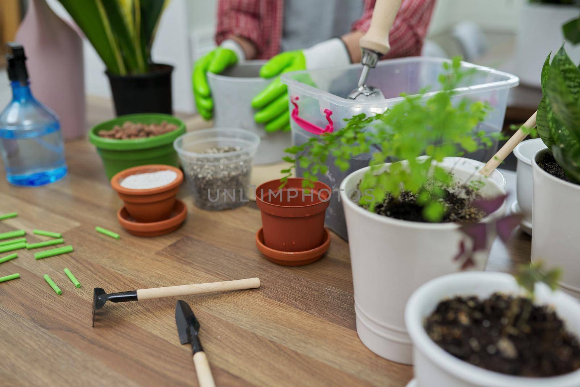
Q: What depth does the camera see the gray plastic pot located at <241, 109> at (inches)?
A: 38 inches.
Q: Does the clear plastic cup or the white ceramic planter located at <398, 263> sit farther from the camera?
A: The clear plastic cup.
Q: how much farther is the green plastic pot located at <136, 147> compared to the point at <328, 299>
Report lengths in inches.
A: 8 inches.
